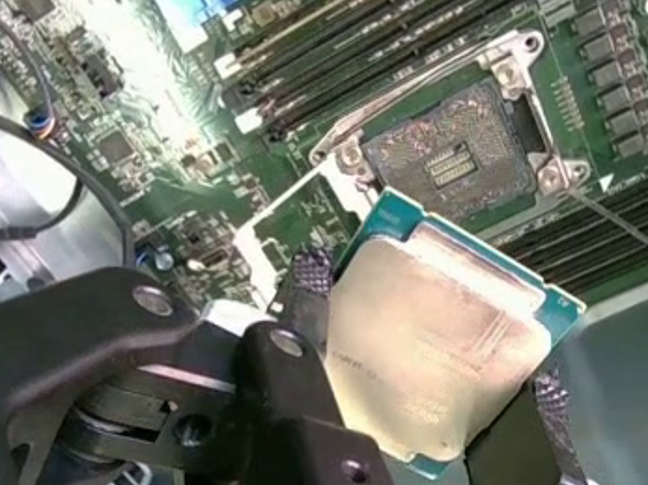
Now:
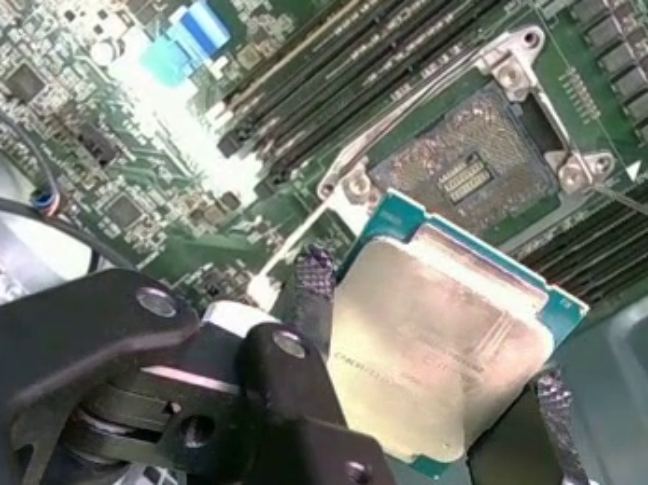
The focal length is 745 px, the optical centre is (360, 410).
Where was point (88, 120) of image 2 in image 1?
[94, 49]
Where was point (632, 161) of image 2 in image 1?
[605, 173]
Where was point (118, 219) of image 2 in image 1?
[108, 153]
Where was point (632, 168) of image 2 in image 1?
[604, 180]
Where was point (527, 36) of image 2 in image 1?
[528, 40]
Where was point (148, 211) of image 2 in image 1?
[140, 150]
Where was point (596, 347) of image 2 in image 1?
hidden
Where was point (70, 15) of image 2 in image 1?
out of view
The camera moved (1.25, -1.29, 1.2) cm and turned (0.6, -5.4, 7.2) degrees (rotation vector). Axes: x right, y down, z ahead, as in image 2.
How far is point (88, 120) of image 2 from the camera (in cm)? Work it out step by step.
In image 1: (94, 49)
Lens distortion: small
Corrected for the turn = (94, 49) rotated by (-0.6, 5.4, -7.2) degrees = (131, 100)
Parallax in x = 131 - 88 = 43 px
Pixels from centre = 131 - 360 = -229 px
Depth = (focal length * move right - pixels from centre * move ahead) / parallax = (745 * 1.25 - (-229) * 1.2) / 43 = (931.25 - (-274.8)) / 43 = 1206.05 / 43 = 28.0 cm
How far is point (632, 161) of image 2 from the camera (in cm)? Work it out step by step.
In image 1: (605, 173)
Lens distortion: small
Corrected for the turn = (605, 173) rotated by (-0.6, 5.4, -7.2) degrees = (652, 139)
Parallax in y = 139 - 161 = -22 px
Pixels from centre = 139 - 410 = -271 px
Depth = (focal length * move down - pixels from centre * move ahead) / parallax = (745 * (-1.29) - (-271) * 1.2) / (-22) = (-961.05 - (-325.2)) / (-22) = -635.85 / (-22) = 28.9 cm
